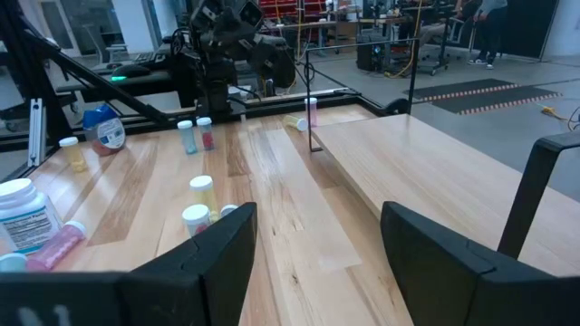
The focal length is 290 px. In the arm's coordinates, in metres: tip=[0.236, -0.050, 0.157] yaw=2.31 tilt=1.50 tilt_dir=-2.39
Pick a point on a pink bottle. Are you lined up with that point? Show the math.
Pink bottle: pixel (45, 258)
Spot straight below the gripper: below the image
Offset right in the image: about -0.305 m
Offset up in the image: about 0.159 m
Image right, in the arm's axes = (cos(yaw), sin(yaw)) = (cos(2.31), sin(2.31)) = (-0.674, 0.739)
Image up, in the arm's axes = (-sin(yaw), cos(yaw)) = (-0.739, -0.674)
Move = offset right * image right + offset up * image up = -0.305 * (-0.674, 0.739) + 0.159 * (-0.739, -0.674) = (0.088, -0.333) m
Target = tip + move = (0.236, -0.050) + (0.088, -0.333) = (0.324, -0.383) m
Length of the move = sqrt(0.088^2 + (-0.333)^2) = 0.344 m
Lined up (within 0.02 m)? 0.344 >= 0.02, so no
